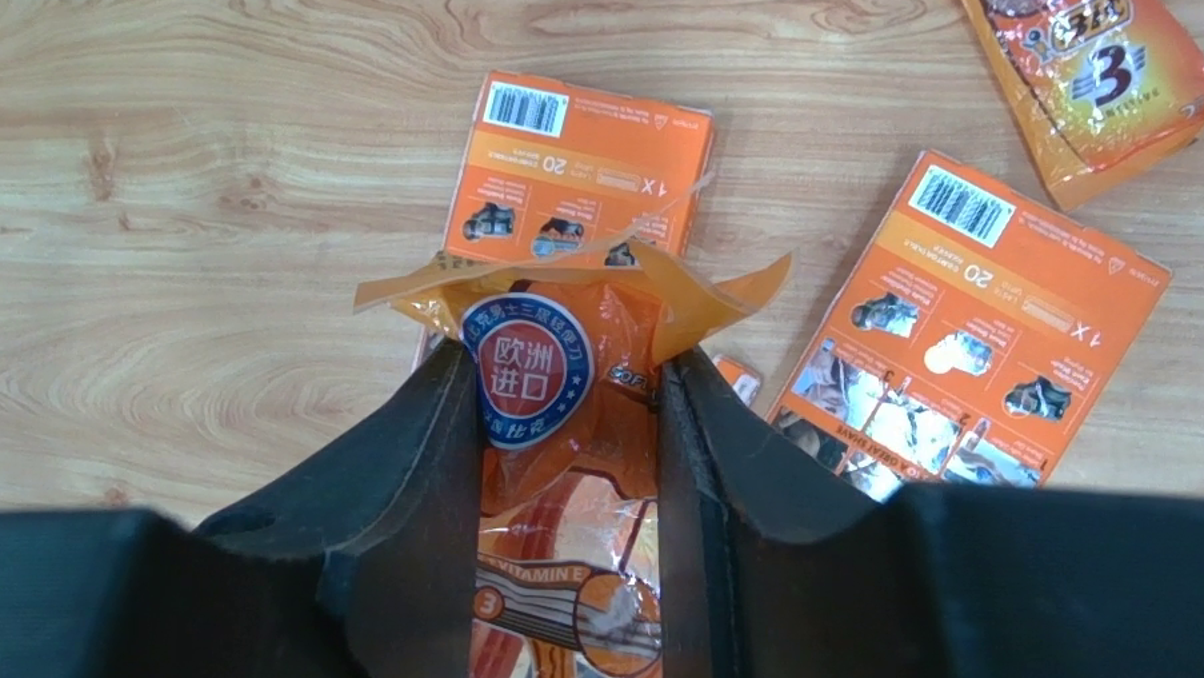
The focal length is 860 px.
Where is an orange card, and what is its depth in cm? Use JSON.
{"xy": [994, 307], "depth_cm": 32.6}
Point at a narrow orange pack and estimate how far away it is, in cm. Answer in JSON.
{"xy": [1112, 87], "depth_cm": 32.1}
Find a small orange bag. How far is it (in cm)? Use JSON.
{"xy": [572, 334], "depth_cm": 13.4}
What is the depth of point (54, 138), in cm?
45.6
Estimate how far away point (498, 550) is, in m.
0.14
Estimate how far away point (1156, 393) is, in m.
0.33
